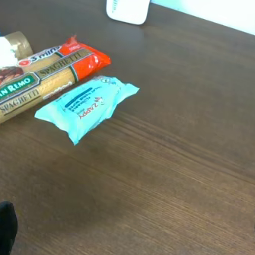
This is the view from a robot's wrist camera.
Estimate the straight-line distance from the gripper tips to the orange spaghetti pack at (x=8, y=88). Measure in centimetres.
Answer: 30.1
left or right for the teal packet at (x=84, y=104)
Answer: left
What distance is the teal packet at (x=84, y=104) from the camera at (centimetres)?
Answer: 32.7
